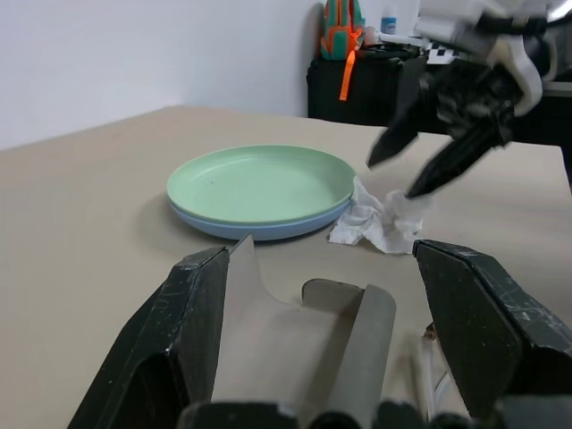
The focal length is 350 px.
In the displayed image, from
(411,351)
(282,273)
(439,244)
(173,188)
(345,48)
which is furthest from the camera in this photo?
(345,48)

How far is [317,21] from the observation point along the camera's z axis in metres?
1.300

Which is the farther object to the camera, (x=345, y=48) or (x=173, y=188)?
(x=345, y=48)

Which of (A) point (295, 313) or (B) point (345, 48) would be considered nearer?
(A) point (295, 313)

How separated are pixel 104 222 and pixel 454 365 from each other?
0.349m

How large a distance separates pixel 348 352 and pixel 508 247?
0.653 ft

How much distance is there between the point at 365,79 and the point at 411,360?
958mm

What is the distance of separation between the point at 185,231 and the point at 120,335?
279 millimetres

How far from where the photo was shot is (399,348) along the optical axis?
19.9 cm

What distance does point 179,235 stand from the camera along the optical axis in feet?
1.077

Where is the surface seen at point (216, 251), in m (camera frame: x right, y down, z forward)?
(-0.018, 0.009, 0.093)

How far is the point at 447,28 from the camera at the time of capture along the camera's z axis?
0.214m

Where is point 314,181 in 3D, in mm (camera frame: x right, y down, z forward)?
(32, -39, 405)

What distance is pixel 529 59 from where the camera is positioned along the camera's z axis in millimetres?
220

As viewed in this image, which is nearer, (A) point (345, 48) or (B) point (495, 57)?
(B) point (495, 57)

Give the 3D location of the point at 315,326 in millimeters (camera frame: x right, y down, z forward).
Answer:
(18, 68, 217)

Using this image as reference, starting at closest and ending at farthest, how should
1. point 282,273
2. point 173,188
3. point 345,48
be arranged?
point 282,273 → point 173,188 → point 345,48

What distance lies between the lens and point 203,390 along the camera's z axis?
0.232ft

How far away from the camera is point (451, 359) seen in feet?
0.265

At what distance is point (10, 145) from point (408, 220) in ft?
2.129

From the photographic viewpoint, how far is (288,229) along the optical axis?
0.291 meters

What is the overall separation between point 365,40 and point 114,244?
94.6cm

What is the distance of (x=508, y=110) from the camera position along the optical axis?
235 mm
